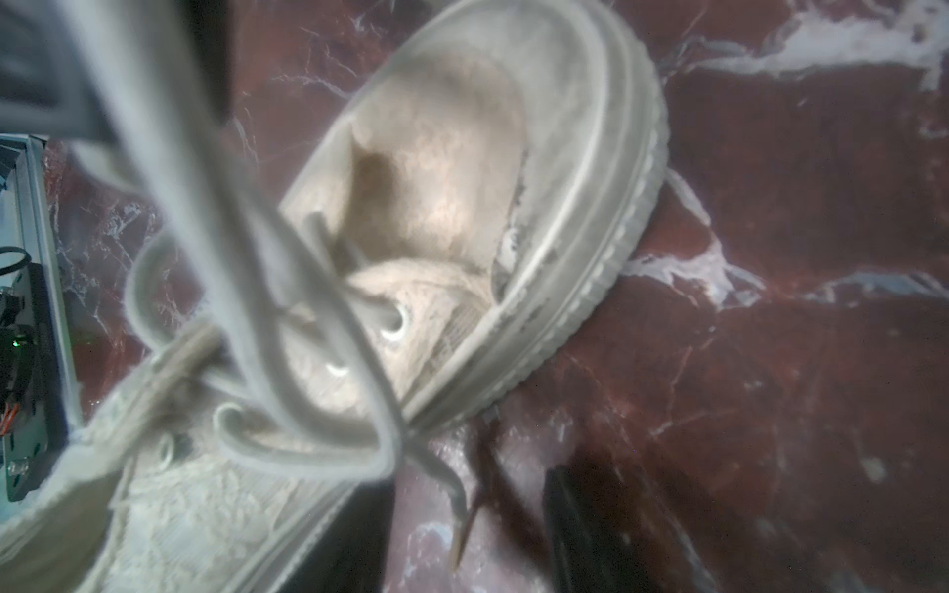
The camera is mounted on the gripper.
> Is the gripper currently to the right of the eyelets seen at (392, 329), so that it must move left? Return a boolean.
true
